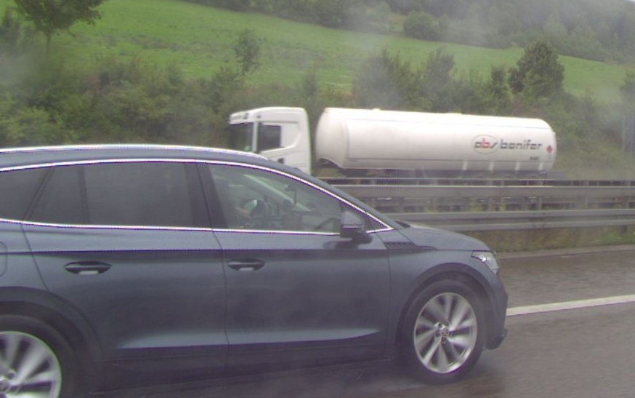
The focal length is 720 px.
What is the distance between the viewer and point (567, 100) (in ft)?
161

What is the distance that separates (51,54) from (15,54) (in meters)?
1.39

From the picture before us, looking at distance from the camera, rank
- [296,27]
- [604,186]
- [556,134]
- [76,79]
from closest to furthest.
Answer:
[604,186] → [296,27] → [556,134] → [76,79]

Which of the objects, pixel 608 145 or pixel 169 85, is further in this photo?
pixel 608 145

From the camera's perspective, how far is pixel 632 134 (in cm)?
4558

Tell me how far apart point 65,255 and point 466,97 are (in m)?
40.3

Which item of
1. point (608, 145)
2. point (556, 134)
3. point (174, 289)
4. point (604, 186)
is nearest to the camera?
point (174, 289)

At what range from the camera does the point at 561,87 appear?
163ft

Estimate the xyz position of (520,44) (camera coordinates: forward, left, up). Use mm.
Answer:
(50259, -14789, 10725)

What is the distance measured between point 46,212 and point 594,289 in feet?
21.2

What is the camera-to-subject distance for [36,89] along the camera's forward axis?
32042 mm

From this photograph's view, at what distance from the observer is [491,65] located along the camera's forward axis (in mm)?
45844

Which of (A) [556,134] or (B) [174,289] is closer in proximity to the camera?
(B) [174,289]

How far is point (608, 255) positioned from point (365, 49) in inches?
1084

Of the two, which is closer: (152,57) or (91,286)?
(91,286)

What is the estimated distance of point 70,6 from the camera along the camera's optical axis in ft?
116

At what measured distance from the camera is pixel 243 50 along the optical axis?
41663 mm

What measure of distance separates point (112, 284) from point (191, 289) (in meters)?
0.47

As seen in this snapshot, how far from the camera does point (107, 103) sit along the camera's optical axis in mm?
32902

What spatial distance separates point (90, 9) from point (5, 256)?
126 ft

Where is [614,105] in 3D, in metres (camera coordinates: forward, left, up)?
(48.95, -21.26, 6.42)

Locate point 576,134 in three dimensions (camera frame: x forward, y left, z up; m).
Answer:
(28.30, -10.65, 2.50)

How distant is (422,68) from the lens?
143 ft
